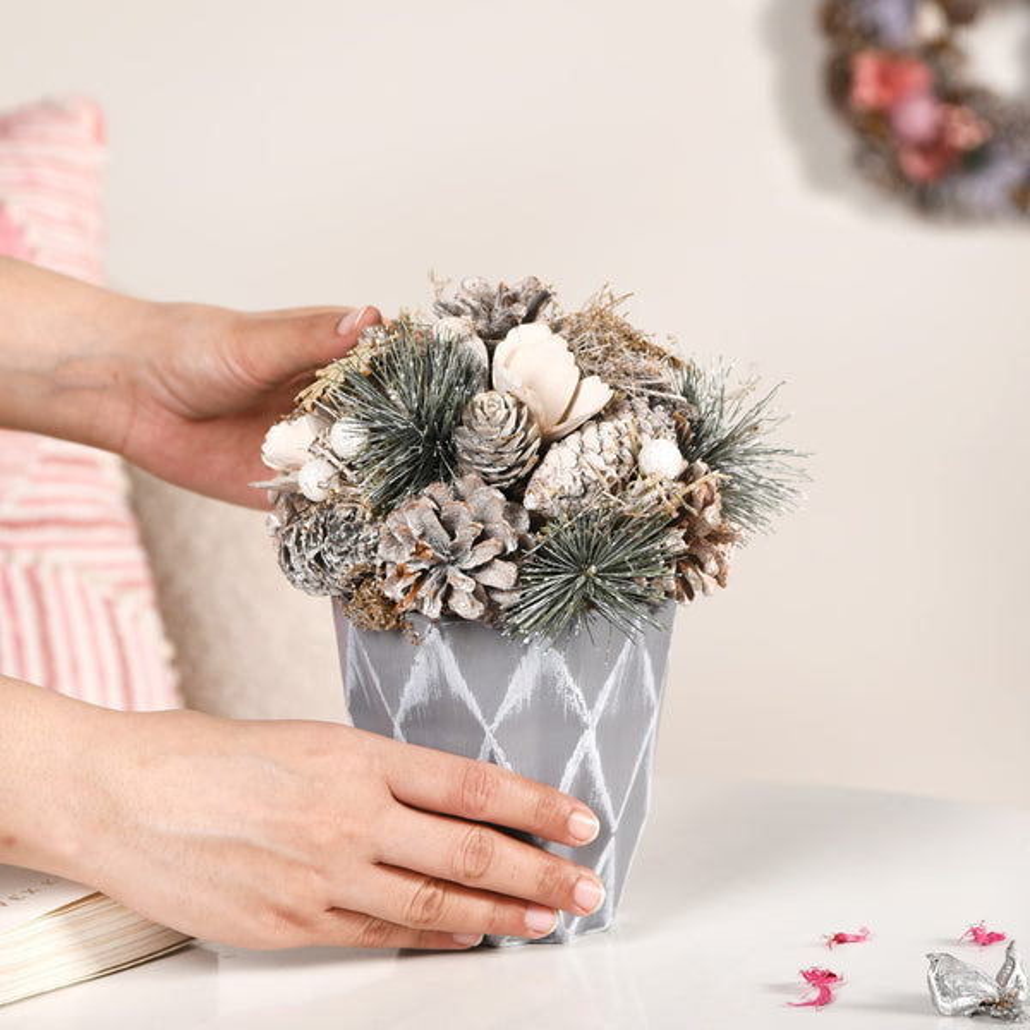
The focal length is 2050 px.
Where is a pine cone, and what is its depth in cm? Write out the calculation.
Location: (454, 550)
Endpoints: (385, 593), (522, 507)
Span in pixels = √((522 - 385)² + (593 - 507)²) = 162 px
True span ≈ 5.3 cm
Distance from the camera = focal length × true span / span in pixels = 2050 × 5.3 / 162 = 67.1 cm
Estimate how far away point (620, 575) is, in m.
0.672
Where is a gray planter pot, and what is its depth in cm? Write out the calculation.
Location: (527, 720)
Endpoints: (339, 624), (648, 781)
Span in pixels = √((648 - 339)² + (781 - 624)²) = 347 px
True span ≈ 11.9 cm
Distance from the camera = focal length × true span / span in pixels = 2050 × 11.9 / 347 = 70.3 cm
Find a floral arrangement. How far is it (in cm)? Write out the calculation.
Location: (521, 469)
Endpoints: (258, 484), (793, 464)
Span in pixels = √((793 - 258)² + (484 - 464)²) = 535 px
True span ≈ 18.0 cm
Distance from the camera = focal length × true span / span in pixels = 2050 × 18.0 / 535 = 69.0 cm
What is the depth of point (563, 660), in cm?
69.2
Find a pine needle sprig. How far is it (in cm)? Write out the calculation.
Location: (404, 412)
Endpoints: (376, 514), (428, 330)
Span in pixels = √((428 - 376)² + (514 - 330)²) = 191 px
True span ≈ 6.4 cm
Distance from the camera = focal length × true span / span in pixels = 2050 × 6.4 / 191 = 68.7 cm
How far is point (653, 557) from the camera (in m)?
0.678
